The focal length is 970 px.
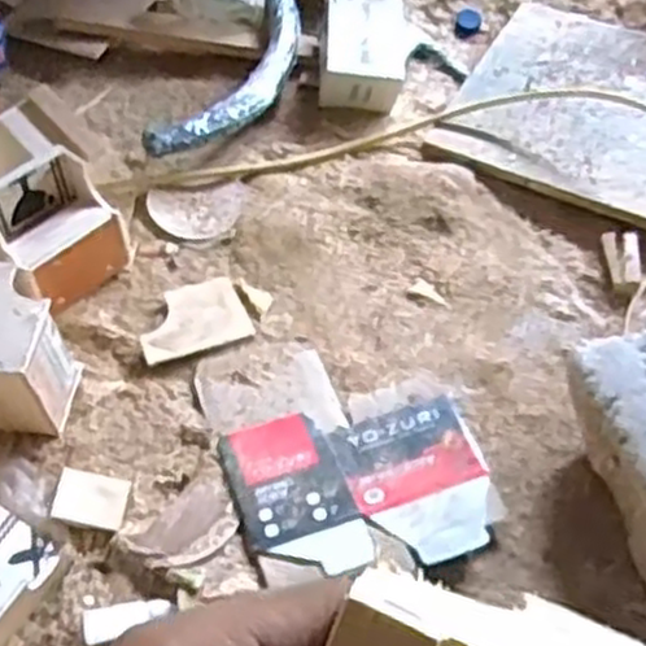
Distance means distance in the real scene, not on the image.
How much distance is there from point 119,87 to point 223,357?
1.252 ft

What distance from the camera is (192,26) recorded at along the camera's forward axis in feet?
3.702

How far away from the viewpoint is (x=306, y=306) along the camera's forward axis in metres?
0.906

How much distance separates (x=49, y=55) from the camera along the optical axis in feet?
3.615

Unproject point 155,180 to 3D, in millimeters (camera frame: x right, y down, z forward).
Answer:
(-176, -148, 1000)

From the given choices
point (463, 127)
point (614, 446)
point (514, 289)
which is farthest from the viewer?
point (463, 127)

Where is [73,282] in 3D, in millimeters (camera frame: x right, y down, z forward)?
(-225, -37, 864)

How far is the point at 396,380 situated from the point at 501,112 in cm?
37.3

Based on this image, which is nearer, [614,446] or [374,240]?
[614,446]

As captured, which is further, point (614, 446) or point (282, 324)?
point (282, 324)

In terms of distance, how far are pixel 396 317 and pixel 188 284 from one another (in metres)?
0.197

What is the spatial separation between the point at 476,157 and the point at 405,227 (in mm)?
125

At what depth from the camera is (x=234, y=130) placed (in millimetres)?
1011

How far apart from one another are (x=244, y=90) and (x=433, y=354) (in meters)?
0.366

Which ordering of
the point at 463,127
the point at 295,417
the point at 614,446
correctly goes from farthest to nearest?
the point at 463,127, the point at 295,417, the point at 614,446

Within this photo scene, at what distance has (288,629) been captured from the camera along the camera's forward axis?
0.205 m

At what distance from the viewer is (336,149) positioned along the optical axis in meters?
1.035

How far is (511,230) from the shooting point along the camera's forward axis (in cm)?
98.4

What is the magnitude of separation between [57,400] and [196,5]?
0.561 m

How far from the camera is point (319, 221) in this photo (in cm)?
96.3

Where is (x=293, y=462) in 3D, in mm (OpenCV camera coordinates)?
(-24, 115, 802)

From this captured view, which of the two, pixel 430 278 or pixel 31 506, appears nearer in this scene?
pixel 31 506

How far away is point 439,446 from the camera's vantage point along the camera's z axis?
2.654ft
